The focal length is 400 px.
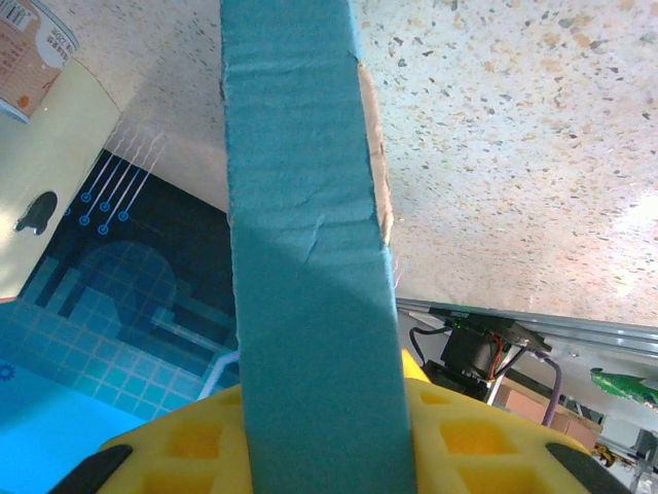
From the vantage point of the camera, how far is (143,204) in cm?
76.2

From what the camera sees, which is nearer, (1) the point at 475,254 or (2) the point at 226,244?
(1) the point at 475,254

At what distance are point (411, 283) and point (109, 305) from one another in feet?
1.836

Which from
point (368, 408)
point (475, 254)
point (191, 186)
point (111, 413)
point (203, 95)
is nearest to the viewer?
point (368, 408)

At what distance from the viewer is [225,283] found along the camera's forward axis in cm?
78.1

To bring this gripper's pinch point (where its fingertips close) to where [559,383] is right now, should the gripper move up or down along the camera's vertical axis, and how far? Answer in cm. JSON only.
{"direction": "down", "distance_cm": 11.9}

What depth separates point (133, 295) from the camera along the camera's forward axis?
0.745 m

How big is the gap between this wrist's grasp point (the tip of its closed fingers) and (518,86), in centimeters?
10.5

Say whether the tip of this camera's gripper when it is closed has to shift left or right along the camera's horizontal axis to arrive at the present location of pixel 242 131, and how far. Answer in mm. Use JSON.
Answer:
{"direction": "left", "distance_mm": 17}

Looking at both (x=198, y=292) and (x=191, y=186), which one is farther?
(x=198, y=292)

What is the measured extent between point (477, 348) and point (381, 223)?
1.560ft

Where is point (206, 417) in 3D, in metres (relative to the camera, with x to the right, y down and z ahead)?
(-0.022, 0.030, 0.072)

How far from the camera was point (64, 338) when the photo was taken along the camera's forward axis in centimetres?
71.7

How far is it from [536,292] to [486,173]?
16.8 centimetres

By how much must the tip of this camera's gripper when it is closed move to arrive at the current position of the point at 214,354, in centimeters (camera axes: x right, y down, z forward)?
(-22.3, 16.3, 67.4)

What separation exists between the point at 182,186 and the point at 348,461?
0.682m

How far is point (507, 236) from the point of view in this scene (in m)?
0.231

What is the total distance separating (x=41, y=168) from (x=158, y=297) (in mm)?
481

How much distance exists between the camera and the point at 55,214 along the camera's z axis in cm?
35.9

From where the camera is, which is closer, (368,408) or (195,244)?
(368,408)

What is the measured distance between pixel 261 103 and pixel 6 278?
14.63 inches

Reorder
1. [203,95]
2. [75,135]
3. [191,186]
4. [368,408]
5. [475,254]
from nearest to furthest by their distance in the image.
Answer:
[368,408] → [203,95] → [475,254] → [75,135] → [191,186]

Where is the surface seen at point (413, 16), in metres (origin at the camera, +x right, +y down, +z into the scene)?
(0.024, -0.068, 0.115)

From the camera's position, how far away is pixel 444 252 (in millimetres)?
320

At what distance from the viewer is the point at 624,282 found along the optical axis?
8.39 inches

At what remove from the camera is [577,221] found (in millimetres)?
179

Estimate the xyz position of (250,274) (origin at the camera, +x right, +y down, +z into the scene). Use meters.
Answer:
(-0.014, 0.004, 0.068)
